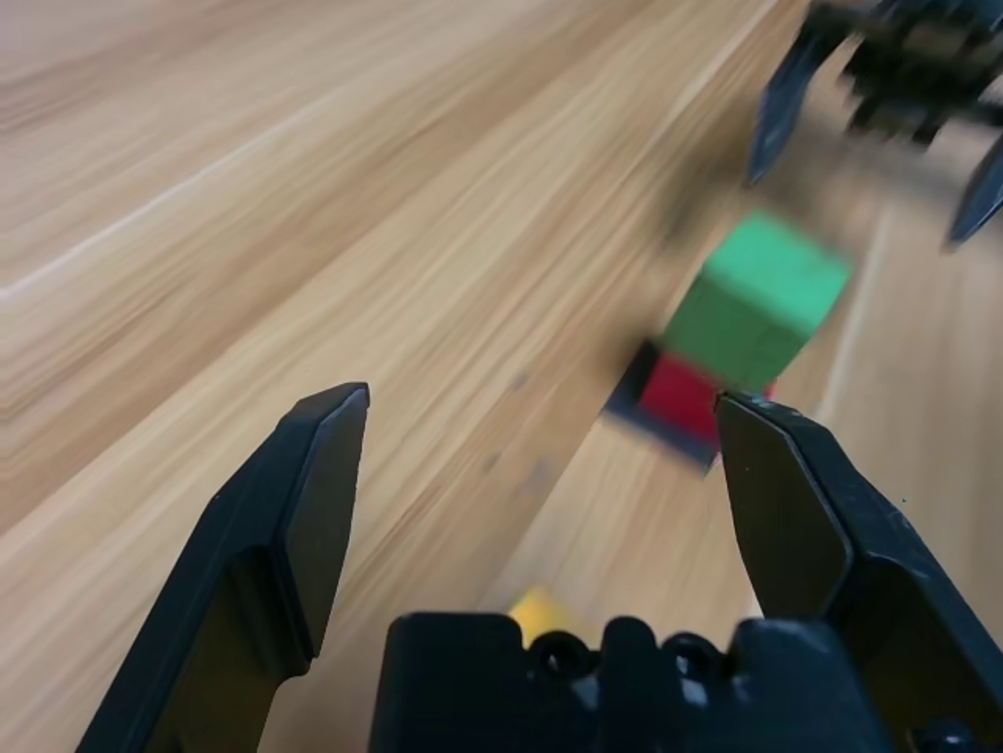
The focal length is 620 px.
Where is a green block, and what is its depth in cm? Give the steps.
Position in the image: (768, 289)
Endpoints: (715, 374), (798, 234)
Span in the image = sqrt((798 - 715)^2 + (374 - 234)^2) = 163 px
True span: about 5.6 cm
Distance = focal length * true span / span in the image = 620 * 5.6 / 163 = 21.3 cm
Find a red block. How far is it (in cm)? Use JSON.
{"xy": [680, 392], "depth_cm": 23.9}
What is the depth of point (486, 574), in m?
0.210
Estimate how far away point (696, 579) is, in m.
0.219
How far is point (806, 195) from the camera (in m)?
0.371
